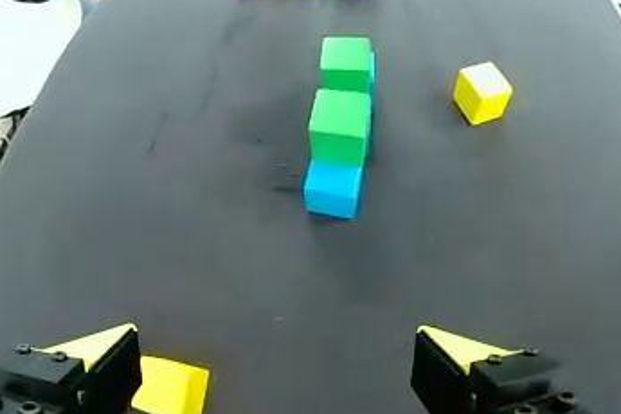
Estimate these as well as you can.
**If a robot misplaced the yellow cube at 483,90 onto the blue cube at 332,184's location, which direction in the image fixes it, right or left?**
right

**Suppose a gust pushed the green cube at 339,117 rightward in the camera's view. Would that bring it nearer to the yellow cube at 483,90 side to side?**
yes

